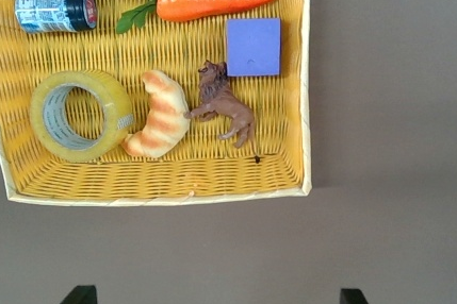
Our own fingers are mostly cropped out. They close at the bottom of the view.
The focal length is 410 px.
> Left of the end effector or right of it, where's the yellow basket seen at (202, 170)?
left
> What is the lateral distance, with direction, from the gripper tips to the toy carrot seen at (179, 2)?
left 2.6 inches
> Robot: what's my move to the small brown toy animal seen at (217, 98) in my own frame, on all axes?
left 1.0 inches, up 3.2 inches and forward 13.9 inches
